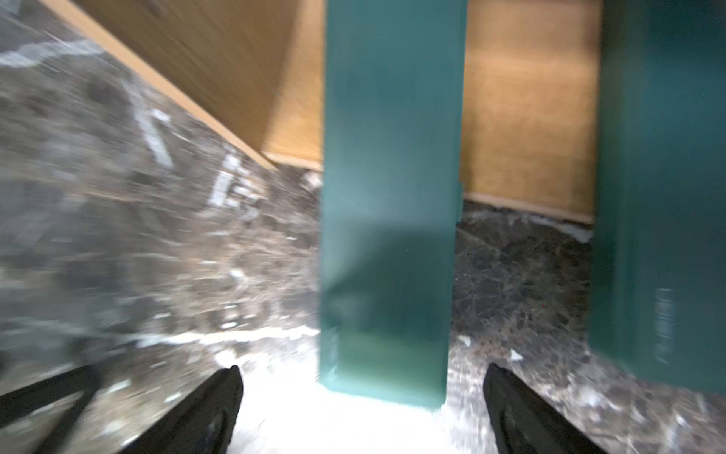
- point [236, 251] minus point [391, 117] depth: 7.8 cm.
- distance from camera to point [166, 437]: 6.2 cm.
- closer: point [614, 385] or point [155, 199]: Point [614, 385].
- depth reading for point [640, 246]: 11.2 cm.
- depth to point [611, 69]: 12.8 cm.
- 3D dist point [236, 251] to point [391, 117]: 14.3 cm.
